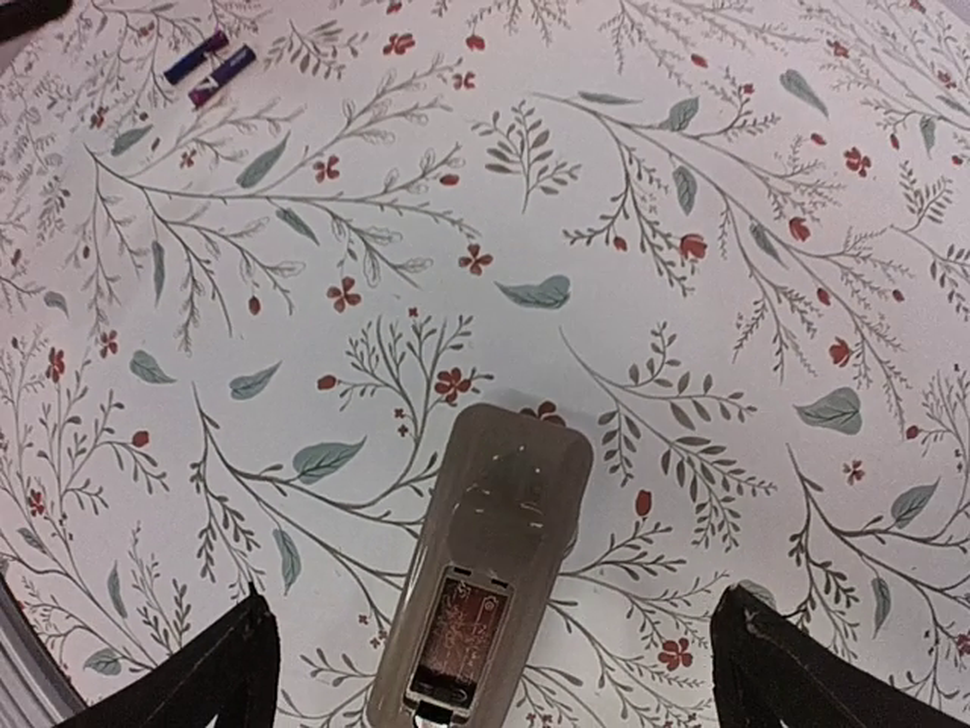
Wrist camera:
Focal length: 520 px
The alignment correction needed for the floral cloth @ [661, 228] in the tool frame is 7.0 cm to the right and 5.2 cm up.
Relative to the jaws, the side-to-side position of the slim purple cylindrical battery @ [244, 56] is 13.2 cm to the left.
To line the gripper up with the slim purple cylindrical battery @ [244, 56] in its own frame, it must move 14.0 cm up.
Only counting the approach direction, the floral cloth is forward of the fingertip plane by 13.7 cm.
